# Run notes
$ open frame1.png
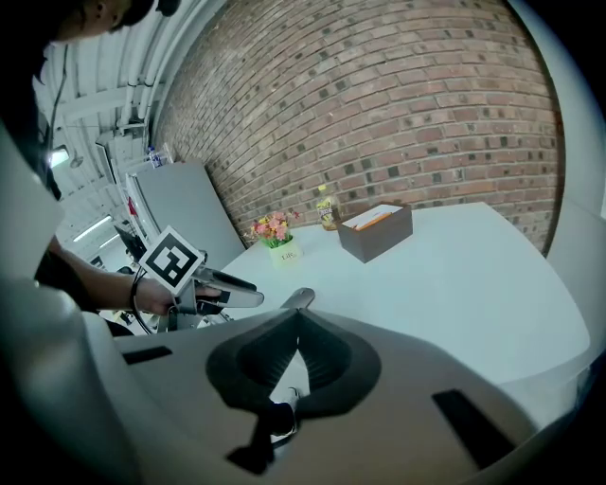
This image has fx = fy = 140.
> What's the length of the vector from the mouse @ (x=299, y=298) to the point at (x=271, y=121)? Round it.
Somewhere around 81cm.
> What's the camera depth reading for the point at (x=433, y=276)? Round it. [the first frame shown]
Looks like 24cm.
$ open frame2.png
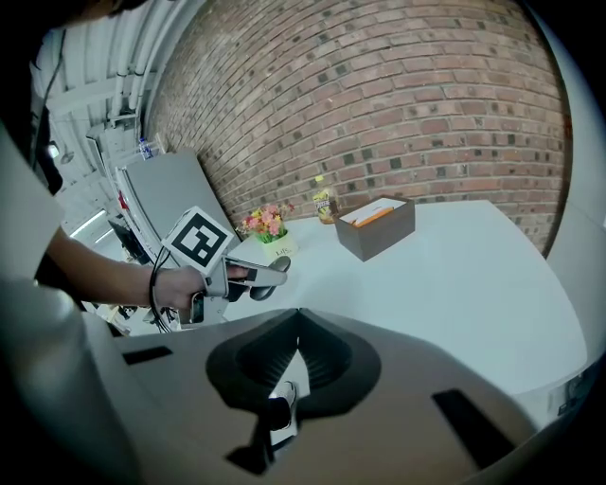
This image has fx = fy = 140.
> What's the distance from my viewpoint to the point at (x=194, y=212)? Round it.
I'd say 15cm.
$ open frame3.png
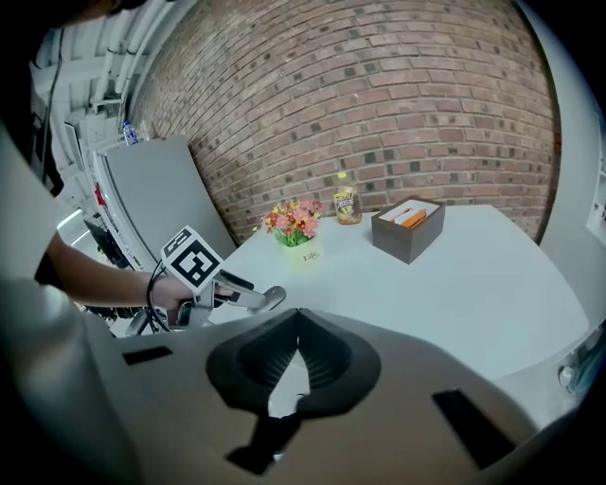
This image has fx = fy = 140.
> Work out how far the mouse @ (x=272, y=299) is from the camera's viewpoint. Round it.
32cm from the camera.
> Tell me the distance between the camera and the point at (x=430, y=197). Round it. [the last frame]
That's 48cm.
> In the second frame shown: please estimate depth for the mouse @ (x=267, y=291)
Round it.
24cm, roughly.
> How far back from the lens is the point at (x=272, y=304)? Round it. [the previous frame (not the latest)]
It's about 34cm away.
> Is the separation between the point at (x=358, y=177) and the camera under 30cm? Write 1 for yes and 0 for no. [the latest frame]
0
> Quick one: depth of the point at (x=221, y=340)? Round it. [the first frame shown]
That's 6cm.
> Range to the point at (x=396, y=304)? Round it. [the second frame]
Depth: 22cm.
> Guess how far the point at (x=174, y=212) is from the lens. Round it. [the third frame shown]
64cm or so.
